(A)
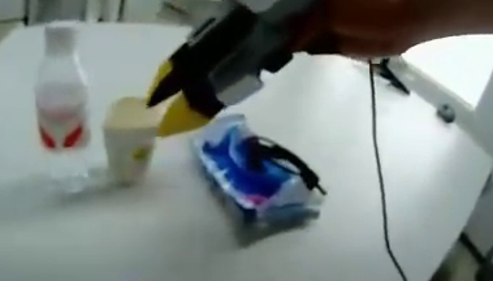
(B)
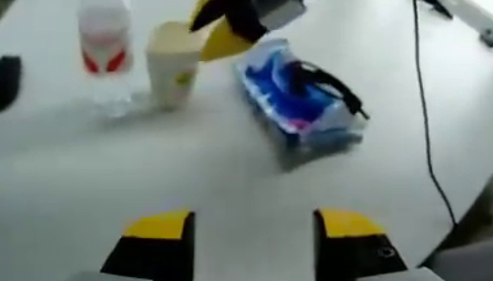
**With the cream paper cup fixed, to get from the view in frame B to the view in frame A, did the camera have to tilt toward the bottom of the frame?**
no

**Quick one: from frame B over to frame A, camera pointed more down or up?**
up

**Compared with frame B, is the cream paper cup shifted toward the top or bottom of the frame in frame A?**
bottom

